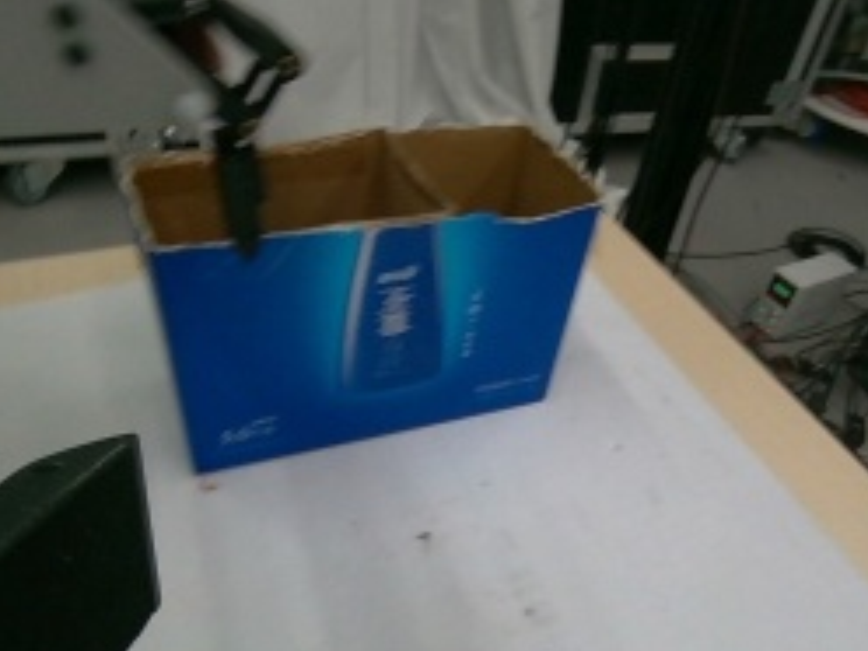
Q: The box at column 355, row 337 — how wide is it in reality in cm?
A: 24.2 centimeters
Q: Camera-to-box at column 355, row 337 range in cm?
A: 43.3 centimeters
